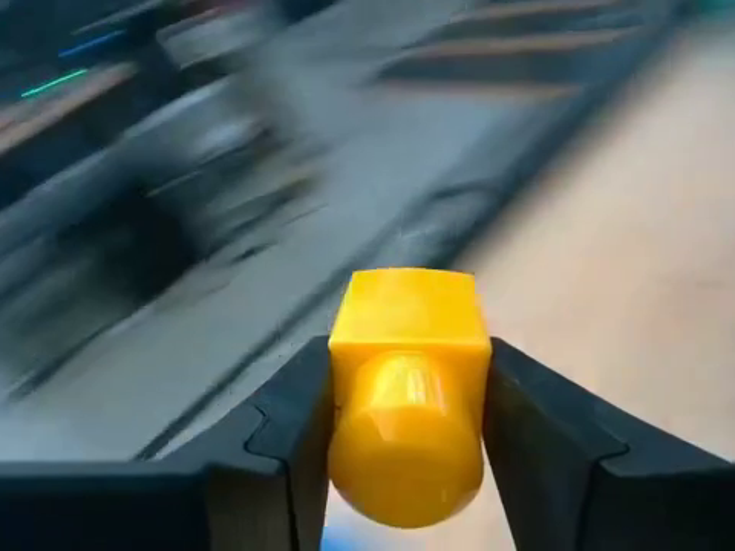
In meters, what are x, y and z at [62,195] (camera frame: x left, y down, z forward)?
(1.347, -0.354, 2.143)

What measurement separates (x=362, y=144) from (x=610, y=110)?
221.5 centimetres

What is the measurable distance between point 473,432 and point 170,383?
1805mm

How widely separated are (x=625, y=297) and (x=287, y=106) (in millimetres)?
2515

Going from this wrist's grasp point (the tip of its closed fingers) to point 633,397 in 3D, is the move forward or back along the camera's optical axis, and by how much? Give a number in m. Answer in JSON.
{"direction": "forward", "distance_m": 0.126}

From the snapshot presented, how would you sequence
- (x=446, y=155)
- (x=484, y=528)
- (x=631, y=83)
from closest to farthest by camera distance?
(x=484, y=528) → (x=631, y=83) → (x=446, y=155)

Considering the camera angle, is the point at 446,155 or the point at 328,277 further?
the point at 446,155

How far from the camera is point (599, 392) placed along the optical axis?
0.243 meters

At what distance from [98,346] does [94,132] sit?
99.2 cm

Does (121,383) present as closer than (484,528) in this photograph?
No

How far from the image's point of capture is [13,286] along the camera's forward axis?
2.058 m

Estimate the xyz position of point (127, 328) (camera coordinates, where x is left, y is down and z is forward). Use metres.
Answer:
(1.013, 0.223, 2.063)

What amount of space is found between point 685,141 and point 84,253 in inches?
92.38

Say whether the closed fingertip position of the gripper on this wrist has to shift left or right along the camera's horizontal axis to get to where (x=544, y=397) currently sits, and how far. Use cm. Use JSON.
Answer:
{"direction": "right", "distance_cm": 2.0}

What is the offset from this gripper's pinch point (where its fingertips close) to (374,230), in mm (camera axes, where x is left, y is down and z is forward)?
(-18, -197, 1848)

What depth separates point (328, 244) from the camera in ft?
6.569

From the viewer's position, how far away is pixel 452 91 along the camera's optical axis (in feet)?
8.674

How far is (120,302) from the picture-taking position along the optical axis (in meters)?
2.116

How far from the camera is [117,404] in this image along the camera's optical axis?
1726mm

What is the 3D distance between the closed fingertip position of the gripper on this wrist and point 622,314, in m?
0.208

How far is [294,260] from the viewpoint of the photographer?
1996 mm

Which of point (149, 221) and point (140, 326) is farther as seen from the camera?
point (149, 221)

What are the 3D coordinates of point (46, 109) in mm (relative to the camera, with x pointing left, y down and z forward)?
(1456, -754, 2204)

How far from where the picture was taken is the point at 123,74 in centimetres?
226.6

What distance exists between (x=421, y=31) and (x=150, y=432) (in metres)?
2.562

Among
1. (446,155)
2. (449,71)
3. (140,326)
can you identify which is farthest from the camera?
(449,71)

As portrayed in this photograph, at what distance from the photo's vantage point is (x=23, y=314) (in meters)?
2.015
